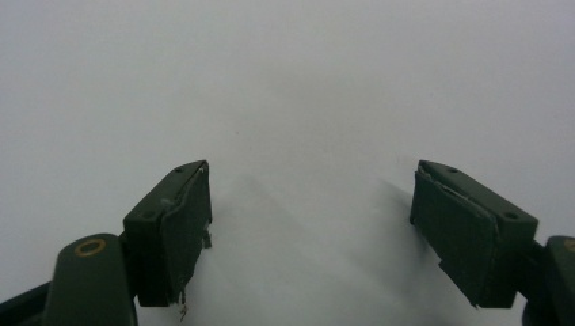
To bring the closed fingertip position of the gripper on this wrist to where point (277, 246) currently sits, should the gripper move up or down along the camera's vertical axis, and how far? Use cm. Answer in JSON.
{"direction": "down", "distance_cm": 2.5}

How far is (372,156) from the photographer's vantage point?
5.00 inches

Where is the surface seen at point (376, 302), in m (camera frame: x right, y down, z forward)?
(0.031, 0.048, 0.102)

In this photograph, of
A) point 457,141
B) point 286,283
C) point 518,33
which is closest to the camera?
point 286,283

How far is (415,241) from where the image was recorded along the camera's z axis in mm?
112

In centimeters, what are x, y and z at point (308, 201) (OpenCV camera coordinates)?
(0.9, 1.6, 11.8)

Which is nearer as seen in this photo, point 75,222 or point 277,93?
point 75,222

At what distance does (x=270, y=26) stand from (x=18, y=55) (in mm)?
131

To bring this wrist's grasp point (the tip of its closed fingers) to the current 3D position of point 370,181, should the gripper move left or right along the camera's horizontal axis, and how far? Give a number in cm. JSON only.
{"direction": "right", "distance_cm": 2.6}

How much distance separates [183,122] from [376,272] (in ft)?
0.331

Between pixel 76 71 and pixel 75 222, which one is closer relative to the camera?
pixel 75 222

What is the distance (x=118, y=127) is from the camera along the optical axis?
131 millimetres

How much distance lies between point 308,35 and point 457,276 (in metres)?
0.133

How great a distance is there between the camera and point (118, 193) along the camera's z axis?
117mm

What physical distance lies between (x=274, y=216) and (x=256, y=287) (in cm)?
2.6

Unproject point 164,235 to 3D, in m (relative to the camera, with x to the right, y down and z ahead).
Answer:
(-0.027, 0.016, 0.064)

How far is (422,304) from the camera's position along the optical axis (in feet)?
0.333

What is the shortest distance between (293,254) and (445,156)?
7.7 cm

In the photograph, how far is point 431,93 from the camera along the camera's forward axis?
0.144 m

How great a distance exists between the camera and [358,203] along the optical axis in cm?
11.8

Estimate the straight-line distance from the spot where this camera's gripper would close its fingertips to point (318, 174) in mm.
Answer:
11

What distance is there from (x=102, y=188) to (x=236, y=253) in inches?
2.42

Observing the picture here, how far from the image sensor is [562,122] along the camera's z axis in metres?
0.139

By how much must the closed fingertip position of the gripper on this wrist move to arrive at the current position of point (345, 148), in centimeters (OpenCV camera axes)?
(1.6, -1.3, 1.6)

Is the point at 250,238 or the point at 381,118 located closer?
the point at 250,238

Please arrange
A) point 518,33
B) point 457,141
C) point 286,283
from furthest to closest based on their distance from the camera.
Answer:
1. point 518,33
2. point 457,141
3. point 286,283

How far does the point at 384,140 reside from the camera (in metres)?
0.131
